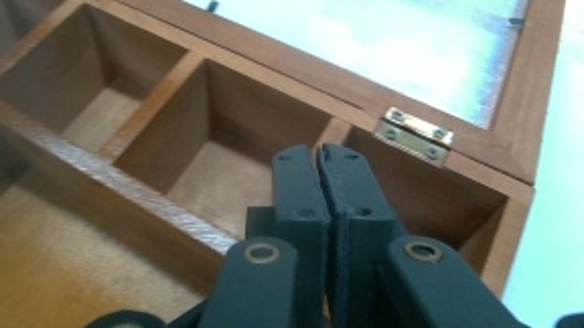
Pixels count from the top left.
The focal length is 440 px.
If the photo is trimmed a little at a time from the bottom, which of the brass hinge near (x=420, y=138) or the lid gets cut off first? the brass hinge
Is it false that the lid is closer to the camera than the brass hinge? yes
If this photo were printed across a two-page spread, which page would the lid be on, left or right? right
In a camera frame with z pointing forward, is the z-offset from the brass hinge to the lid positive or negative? positive
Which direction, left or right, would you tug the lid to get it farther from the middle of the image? right
